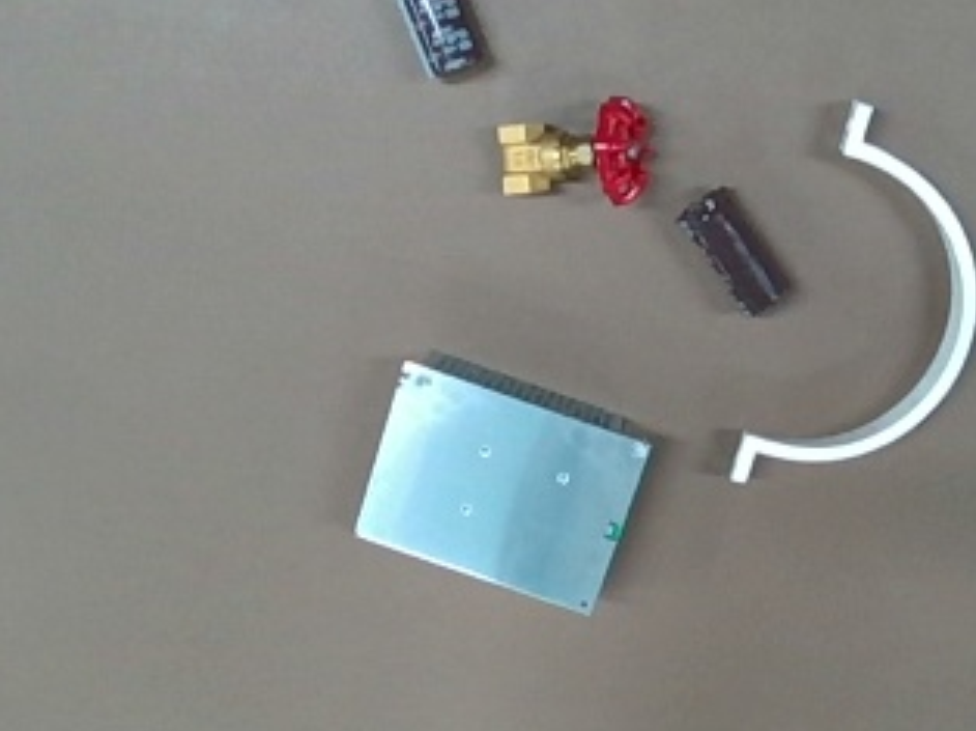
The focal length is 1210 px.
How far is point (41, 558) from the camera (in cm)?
68.1
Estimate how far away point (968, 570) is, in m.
0.642
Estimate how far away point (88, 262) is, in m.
0.643
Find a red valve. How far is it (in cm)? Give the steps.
Pixel: (623, 141)
Edges: (623, 97), (623, 203)
Apparent size = 203 - 97 = 106 px
Actual size ≈ 5.0 cm
Depth = focal length × actual size / apparent size = 1210 × 5.0 / 106 = 57.1 cm
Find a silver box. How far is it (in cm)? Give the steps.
Pixel: (505, 483)
Edges: (384, 440), (625, 522)
Apparent size = √((625 - 384)² + (522 - 440)²) = 255 px
Actual size ≈ 12.9 cm
Depth = focal length × actual size / apparent size = 1210 × 12.9 / 255 = 61.2 cm
